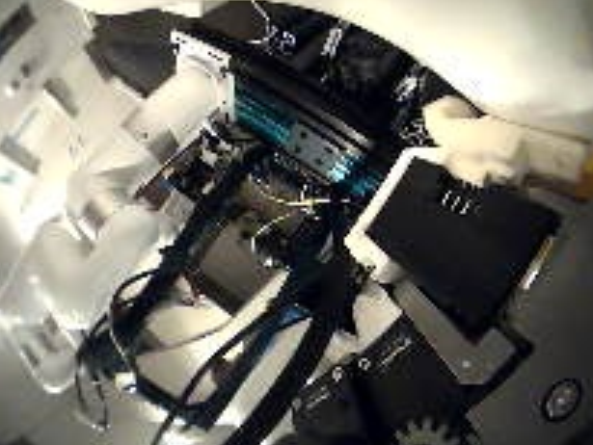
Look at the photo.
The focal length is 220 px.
the point at (172, 21) to the point at (163, 33) straight line (millimetres): 210
nearer item, the point at (287, 148) vs the point at (215, 290): point at (287, 148)
the point at (287, 93) distance from the point at (102, 163) (millimetres): 281
